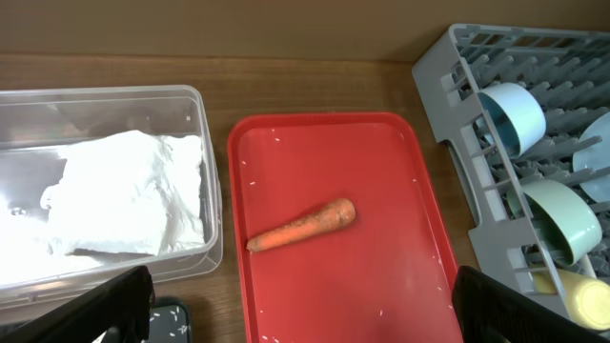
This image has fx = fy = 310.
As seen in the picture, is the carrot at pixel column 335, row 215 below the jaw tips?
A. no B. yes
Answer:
A
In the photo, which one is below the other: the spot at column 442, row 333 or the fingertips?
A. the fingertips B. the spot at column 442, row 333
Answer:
B
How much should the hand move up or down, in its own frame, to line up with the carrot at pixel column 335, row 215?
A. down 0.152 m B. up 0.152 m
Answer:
A
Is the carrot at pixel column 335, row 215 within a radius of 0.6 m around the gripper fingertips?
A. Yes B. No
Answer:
A
